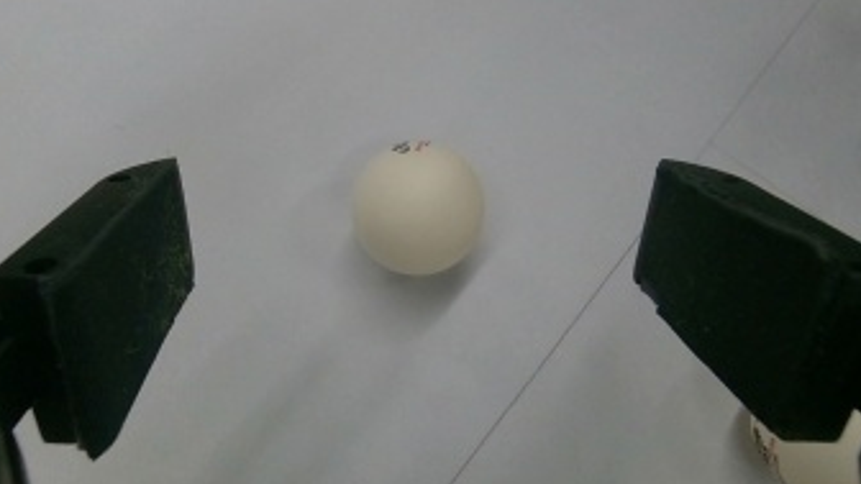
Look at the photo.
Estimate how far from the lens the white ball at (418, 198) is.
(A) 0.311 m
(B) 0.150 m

B

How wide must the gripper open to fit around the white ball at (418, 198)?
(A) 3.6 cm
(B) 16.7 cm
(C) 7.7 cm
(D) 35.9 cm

A

